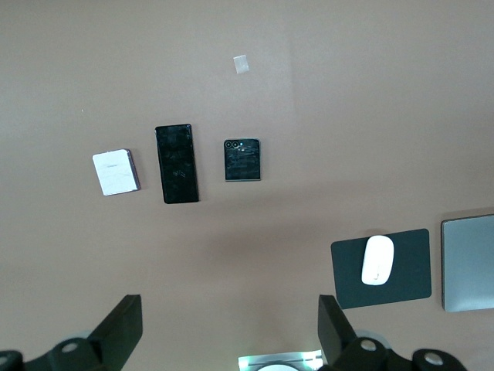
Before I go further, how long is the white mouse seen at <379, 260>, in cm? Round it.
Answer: Around 11 centimetres.
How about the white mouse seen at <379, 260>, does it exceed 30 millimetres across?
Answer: Yes.
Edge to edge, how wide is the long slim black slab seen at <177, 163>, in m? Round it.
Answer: Around 0.07 metres.
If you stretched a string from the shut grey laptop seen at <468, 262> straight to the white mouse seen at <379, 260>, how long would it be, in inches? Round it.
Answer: Around 8 inches.
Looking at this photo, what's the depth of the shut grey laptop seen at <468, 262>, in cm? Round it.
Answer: Around 63 centimetres.
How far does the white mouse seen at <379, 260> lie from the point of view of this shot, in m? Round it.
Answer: Around 0.62 metres.
